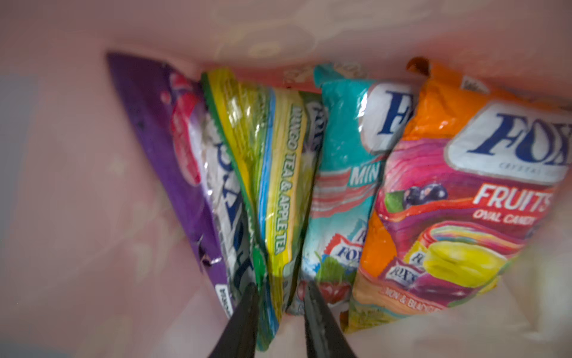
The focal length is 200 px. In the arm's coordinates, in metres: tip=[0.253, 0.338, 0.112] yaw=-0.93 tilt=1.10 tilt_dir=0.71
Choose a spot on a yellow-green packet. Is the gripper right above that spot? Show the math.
Yellow-green packet: at (278, 186)
Where the gripper would land: (285, 296)
Error right in the picture ≈ 0.002 m
Error up in the picture ≈ 0.037 m
Picture right, in the arm's axes = (cos(yaw), sin(yaw)) = (cos(-0.93), sin(-0.93)) = (0.598, -0.802)
Picture up, in the arm's axes = (-sin(yaw), cos(yaw)) = (0.802, 0.598)
Move = error right × picture right + error up × picture up = 0.002 × (0.598, -0.802) + 0.037 × (0.802, 0.598) = (0.031, 0.021) m
Target = tip + move = (0.253, 0.338) + (0.031, 0.021) = (0.284, 0.359) m
Length of the move = √(0.031² + 0.021²) = 0.037 m
Lined up (within 0.02 m)? 0.037 ≥ 0.02, so no
